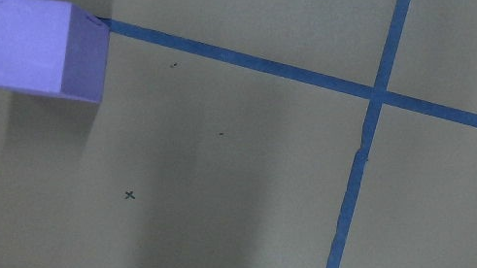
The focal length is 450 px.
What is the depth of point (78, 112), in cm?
34.7
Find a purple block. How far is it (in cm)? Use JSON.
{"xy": [47, 45], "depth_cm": 28.8}
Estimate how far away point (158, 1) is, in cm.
34.9
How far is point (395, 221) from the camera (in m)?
0.350
